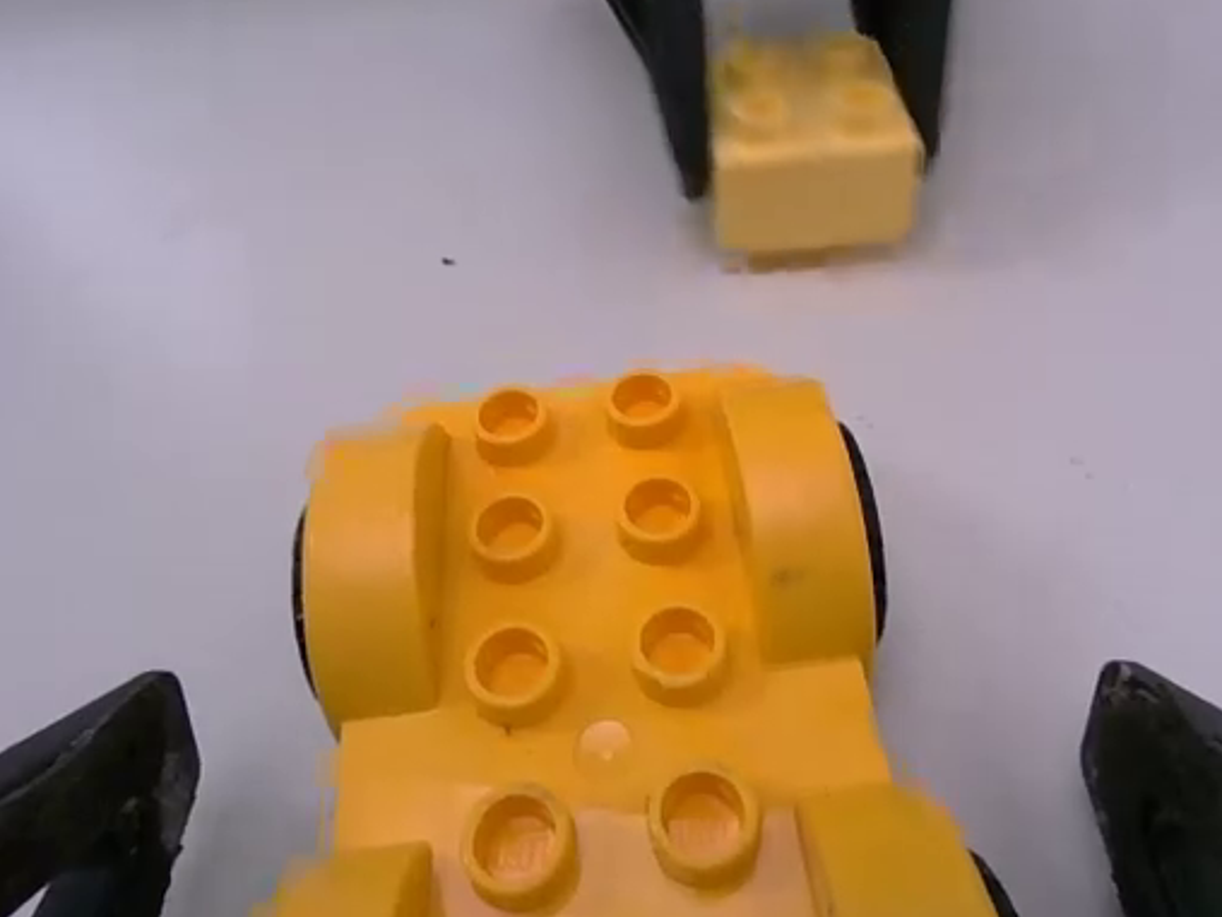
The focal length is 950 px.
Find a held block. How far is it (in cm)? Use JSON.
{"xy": [816, 160], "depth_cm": 14.9}
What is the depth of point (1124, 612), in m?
0.116
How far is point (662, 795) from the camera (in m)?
0.082
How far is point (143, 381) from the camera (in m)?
0.159
